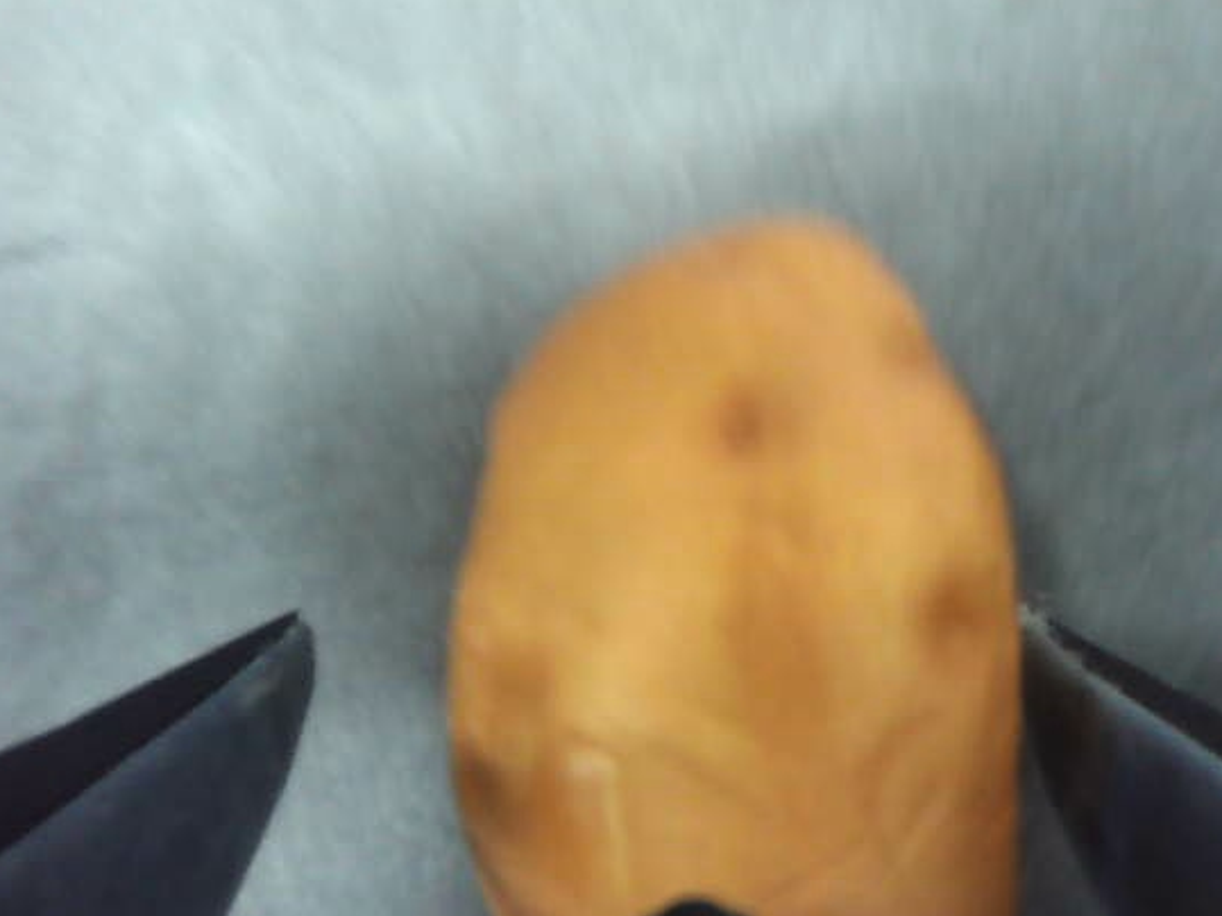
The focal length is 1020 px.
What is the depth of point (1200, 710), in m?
0.11
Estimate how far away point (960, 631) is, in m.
0.10
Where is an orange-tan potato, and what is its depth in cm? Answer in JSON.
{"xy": [735, 629], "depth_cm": 9.0}
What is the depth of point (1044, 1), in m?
0.17
